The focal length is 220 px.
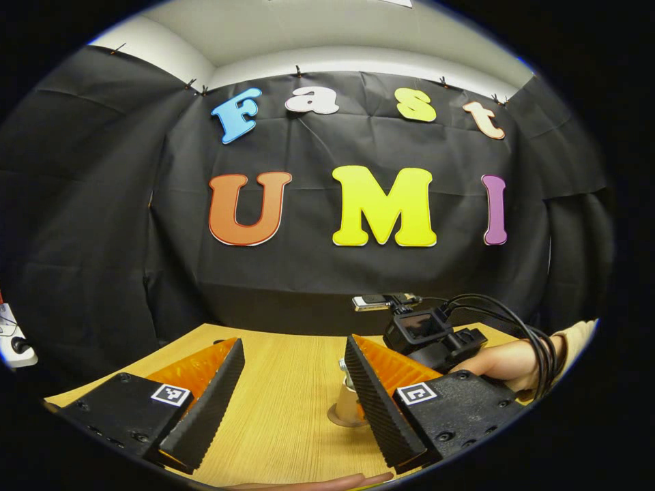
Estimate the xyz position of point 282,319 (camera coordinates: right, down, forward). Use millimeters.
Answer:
(-137, 264, 636)

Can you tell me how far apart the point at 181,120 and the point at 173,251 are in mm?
601

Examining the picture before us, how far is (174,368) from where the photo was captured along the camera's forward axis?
0.254ft

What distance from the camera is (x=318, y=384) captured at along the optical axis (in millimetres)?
374

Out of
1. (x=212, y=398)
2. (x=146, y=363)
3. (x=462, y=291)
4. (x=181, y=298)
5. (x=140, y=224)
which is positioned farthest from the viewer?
(x=462, y=291)

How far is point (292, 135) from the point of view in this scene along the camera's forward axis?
70.5cm

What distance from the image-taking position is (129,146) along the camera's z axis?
390 mm

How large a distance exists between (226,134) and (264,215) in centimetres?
43.0

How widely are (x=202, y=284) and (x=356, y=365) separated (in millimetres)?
635

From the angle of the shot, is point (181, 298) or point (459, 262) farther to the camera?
point (459, 262)

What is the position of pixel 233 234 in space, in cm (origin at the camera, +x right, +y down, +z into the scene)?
(-29.3, -4.1, 63.3)

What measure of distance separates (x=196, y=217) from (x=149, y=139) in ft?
1.248

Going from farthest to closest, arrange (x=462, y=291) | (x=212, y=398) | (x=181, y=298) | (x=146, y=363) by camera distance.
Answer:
1. (x=462, y=291)
2. (x=181, y=298)
3. (x=146, y=363)
4. (x=212, y=398)

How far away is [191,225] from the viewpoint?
58.7 centimetres

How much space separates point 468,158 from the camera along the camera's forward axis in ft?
2.283

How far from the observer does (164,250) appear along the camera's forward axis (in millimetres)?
548

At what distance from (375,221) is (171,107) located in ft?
3.043

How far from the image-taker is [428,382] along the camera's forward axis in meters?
0.072

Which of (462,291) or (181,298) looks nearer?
(181,298)

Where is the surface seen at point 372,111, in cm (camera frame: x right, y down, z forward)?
(20.3, -61.5, 71.9)

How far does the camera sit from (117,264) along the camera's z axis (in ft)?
1.276

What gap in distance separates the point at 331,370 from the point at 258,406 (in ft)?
0.685

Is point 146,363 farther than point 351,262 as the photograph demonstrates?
No
